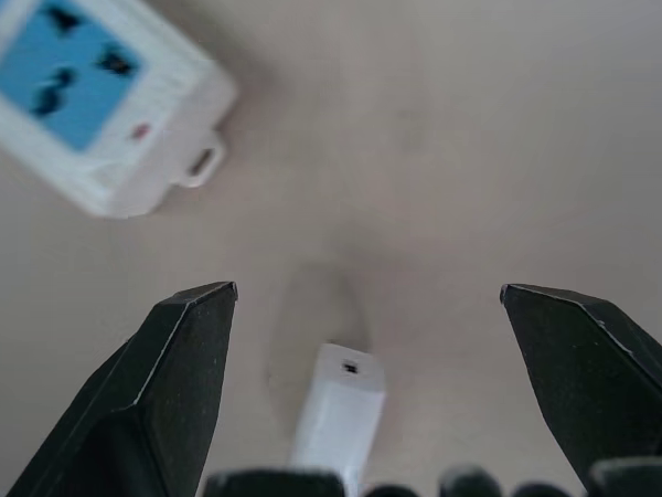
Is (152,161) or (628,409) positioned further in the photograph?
(152,161)

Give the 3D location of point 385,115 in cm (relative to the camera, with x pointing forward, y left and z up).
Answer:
(15.9, -2.0, 4.9)

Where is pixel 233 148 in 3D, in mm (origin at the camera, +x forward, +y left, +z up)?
(159, 36, 36)

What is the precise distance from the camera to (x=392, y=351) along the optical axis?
16.4 centimetres

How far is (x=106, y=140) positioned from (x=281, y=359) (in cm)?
9.6

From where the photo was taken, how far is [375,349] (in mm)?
164

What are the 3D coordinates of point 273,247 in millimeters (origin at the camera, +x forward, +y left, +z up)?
(163, 22, 0)

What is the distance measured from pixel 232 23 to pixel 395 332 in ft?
0.42

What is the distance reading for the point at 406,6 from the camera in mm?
155

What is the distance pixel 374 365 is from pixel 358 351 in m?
0.01

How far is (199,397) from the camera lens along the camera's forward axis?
77 mm

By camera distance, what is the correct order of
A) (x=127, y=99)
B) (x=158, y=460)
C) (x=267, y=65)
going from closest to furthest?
(x=158, y=460) → (x=127, y=99) → (x=267, y=65)

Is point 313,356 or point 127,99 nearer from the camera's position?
point 127,99

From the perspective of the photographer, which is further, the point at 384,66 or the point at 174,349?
the point at 384,66

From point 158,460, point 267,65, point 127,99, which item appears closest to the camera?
point 158,460

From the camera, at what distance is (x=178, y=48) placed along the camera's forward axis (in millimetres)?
126

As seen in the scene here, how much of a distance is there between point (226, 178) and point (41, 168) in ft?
0.19

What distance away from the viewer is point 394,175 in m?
0.16

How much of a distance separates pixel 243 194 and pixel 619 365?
12.8cm

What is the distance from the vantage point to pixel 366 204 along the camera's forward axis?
0.533ft

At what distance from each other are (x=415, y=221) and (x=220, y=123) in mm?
80

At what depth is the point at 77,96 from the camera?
126 millimetres

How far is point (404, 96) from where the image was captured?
15.9cm
